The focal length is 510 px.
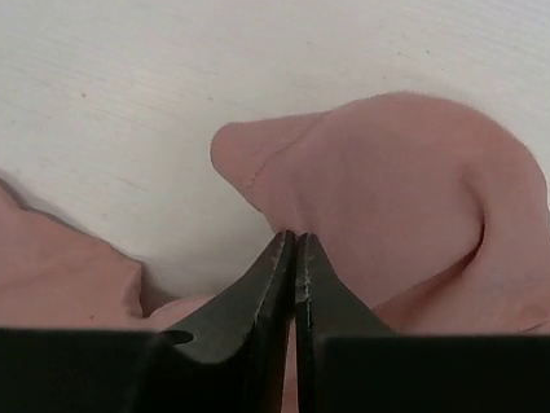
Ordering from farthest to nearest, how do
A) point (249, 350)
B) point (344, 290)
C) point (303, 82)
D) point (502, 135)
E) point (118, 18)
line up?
point (118, 18), point (303, 82), point (502, 135), point (344, 290), point (249, 350)

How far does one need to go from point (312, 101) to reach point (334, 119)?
0.029 m

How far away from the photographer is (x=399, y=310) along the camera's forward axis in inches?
8.98

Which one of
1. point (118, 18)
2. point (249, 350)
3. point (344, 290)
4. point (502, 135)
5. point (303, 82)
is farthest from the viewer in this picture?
point (118, 18)

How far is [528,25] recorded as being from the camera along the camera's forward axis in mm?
229

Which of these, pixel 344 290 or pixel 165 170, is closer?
pixel 344 290

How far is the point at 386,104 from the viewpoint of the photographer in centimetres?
23.0

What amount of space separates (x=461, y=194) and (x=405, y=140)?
0.114 feet

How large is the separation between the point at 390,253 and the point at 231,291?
137mm

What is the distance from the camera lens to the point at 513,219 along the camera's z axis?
0.216 metres

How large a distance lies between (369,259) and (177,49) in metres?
0.146

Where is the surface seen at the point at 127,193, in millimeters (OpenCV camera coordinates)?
(-77, -7, 273)

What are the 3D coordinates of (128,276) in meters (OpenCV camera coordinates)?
(-0.075, 0.036, 0.272)

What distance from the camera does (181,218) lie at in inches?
10.49

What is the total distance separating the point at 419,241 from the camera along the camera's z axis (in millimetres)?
222

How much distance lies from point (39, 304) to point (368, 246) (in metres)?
0.181

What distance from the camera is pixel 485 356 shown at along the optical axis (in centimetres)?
3.3

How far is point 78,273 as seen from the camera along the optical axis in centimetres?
27.8

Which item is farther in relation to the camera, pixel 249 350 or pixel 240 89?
pixel 240 89

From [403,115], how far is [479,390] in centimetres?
20.5

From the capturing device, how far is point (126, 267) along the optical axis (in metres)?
0.273

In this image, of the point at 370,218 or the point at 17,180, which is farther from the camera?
the point at 17,180

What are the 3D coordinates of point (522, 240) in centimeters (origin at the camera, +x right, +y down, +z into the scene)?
(11.0, 1.5, 21.7)
